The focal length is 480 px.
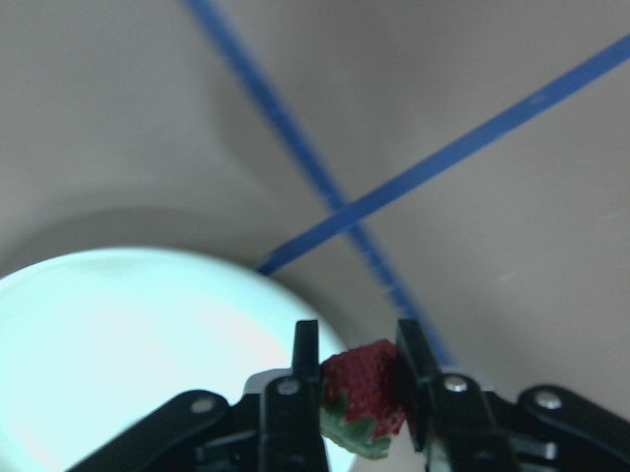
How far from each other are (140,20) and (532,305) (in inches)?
8.89

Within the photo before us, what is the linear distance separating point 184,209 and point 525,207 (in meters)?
0.158

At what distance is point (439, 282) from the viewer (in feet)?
0.789

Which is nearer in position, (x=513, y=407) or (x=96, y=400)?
(x=513, y=407)

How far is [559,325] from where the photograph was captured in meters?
0.258

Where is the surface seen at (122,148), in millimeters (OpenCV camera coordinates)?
(-79, -36, 201)

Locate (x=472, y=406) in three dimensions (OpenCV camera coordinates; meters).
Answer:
(0.034, 0.036, 0.103)

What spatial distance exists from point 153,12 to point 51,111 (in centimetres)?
5.7

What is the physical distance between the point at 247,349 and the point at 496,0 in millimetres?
189

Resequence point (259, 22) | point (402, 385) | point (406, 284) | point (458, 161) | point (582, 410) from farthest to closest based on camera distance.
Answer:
point (406, 284), point (458, 161), point (259, 22), point (402, 385), point (582, 410)

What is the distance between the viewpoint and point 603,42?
199 mm

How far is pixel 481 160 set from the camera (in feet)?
0.708

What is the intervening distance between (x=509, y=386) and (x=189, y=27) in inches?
9.65

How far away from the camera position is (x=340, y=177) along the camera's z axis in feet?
0.701

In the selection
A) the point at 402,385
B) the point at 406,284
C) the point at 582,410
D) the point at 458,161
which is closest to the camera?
the point at 582,410

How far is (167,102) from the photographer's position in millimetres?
195

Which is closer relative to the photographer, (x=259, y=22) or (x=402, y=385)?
(x=402, y=385)

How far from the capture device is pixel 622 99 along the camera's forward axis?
0.210 metres

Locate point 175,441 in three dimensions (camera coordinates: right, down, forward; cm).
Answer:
(-2.7, 4.0, 9.5)

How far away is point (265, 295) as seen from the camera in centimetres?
21.4

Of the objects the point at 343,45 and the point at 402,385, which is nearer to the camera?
the point at 402,385

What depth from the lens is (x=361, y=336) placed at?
0.819 ft

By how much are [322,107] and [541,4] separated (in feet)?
0.318
